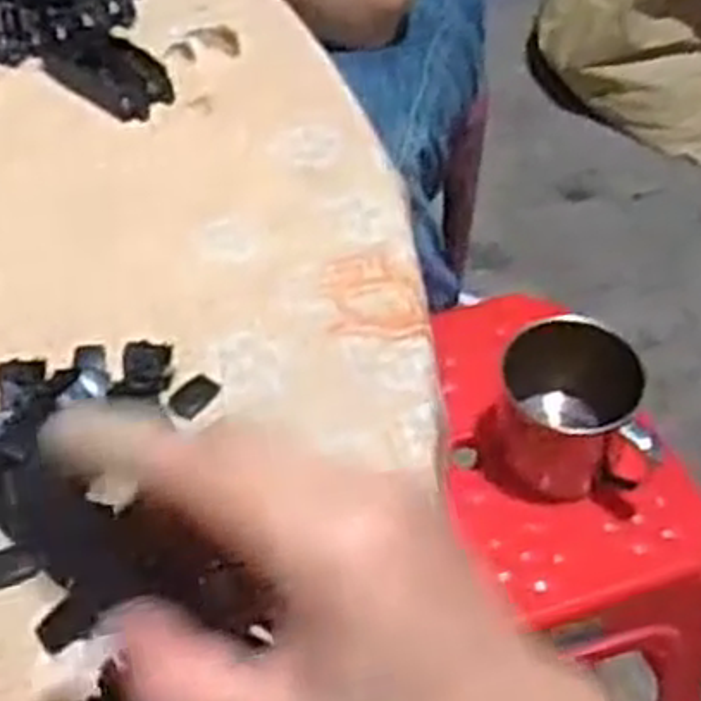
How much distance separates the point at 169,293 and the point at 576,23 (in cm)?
118.2

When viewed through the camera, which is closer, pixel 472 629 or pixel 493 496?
pixel 472 629

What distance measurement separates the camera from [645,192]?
151.6 centimetres

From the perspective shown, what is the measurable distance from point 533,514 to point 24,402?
1.440ft

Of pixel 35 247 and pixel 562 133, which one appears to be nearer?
pixel 35 247

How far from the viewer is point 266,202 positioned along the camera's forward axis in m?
0.54

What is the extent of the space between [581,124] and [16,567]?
1362 millimetres

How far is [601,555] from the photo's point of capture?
790 mm

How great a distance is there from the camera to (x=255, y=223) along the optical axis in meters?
0.53

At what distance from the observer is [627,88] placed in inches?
61.79

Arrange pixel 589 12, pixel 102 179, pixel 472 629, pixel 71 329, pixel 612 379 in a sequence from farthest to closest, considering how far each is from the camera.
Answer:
1. pixel 589 12
2. pixel 612 379
3. pixel 102 179
4. pixel 71 329
5. pixel 472 629

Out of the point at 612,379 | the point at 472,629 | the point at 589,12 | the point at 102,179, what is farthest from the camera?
the point at 589,12

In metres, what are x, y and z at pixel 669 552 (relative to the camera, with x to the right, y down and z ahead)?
(0.214, 0.135, 0.796)

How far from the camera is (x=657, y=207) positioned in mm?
1497

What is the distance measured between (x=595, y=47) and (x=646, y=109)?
115mm

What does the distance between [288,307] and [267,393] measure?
2.02 inches

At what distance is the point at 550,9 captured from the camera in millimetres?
1606

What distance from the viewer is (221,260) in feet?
1.69

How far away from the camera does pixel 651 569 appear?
793 millimetres

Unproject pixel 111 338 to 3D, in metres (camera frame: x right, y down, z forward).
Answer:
(-0.100, -0.005, 0.481)

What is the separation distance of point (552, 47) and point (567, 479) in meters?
0.96

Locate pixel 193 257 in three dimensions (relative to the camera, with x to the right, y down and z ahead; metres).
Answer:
(-0.070, -0.042, 0.517)

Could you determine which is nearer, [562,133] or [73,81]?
[73,81]
